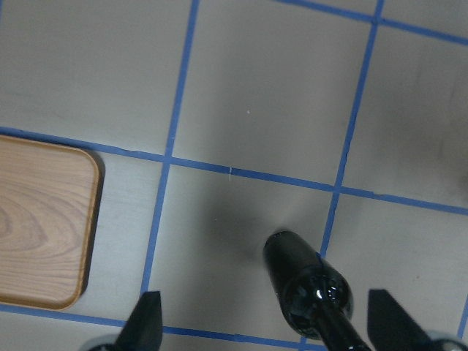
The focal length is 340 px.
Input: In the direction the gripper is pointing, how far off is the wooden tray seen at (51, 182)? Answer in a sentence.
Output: Ignoring sideways offset, the wooden tray seen at (51, 182) is ahead of the fingertips along the gripper's pointing direction by 11.5 in.
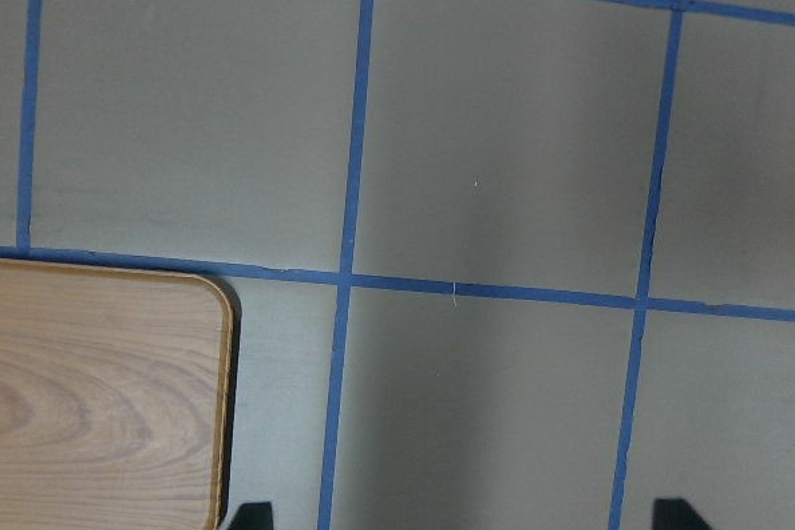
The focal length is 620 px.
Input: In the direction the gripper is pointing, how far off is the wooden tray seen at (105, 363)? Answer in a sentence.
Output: Ignoring sideways offset, the wooden tray seen at (105, 363) is ahead of the fingertips along the gripper's pointing direction by 12.4 in.
